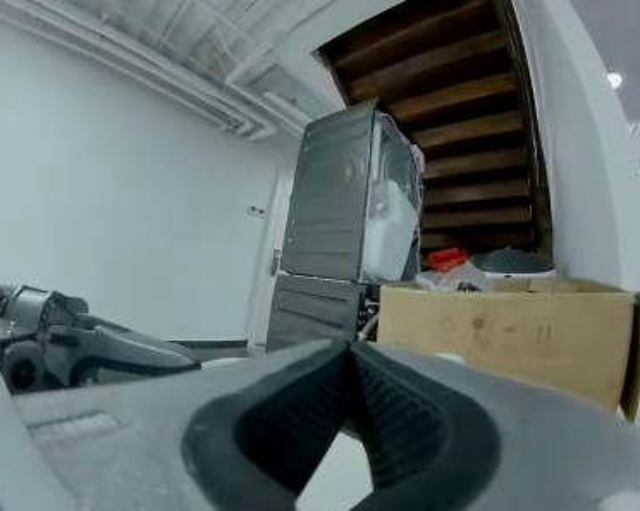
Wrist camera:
The spot at column 295, row 109 is how far from the camera? ~2.21 m
Find the distance between the spot at column 152, row 93 and the camera. ~1.99 m
How far is the spot at column 498, row 257 from the spot at column 461, row 86? ~1.21 m
What's the 3D distance the spot at column 515, row 66 to the spot at column 295, row 109? ~1.86 m
